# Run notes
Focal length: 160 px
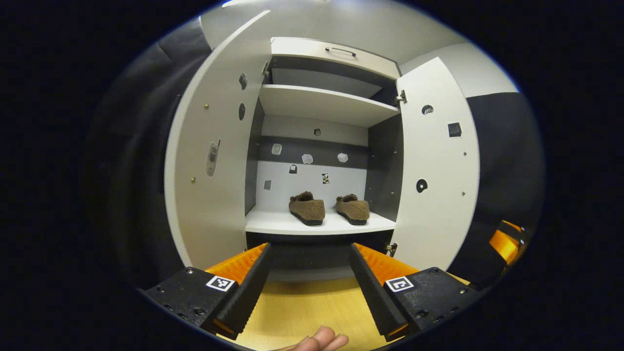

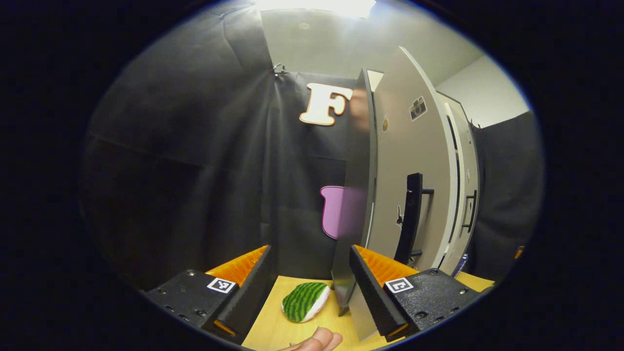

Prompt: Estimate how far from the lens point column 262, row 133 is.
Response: roughly 0.662 metres

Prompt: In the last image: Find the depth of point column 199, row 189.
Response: roughly 0.324 metres

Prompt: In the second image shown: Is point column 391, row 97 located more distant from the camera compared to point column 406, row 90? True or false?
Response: true

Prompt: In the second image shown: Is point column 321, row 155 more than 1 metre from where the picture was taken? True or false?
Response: false

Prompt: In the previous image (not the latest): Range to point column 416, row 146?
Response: roughly 0.368 metres

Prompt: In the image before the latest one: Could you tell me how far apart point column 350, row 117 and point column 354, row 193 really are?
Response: roughly 0.378 metres

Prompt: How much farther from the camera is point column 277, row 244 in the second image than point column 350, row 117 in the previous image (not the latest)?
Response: 0.123 metres

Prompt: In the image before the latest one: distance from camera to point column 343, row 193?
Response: roughly 0.683 metres

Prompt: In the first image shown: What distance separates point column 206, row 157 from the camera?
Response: roughly 0.161 metres

